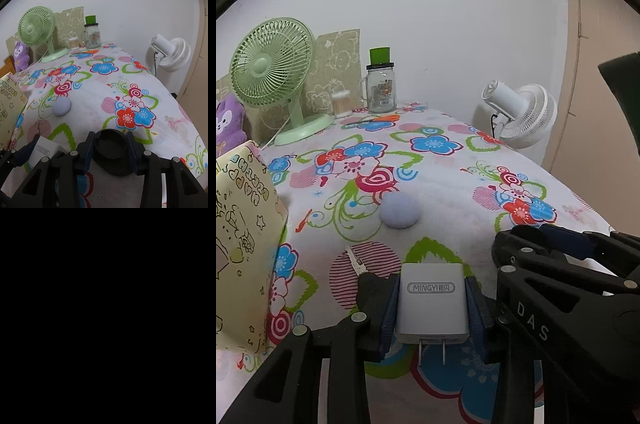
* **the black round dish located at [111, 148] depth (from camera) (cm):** 10.7
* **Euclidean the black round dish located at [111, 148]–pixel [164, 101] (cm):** 13.9
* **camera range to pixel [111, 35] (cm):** 53.5
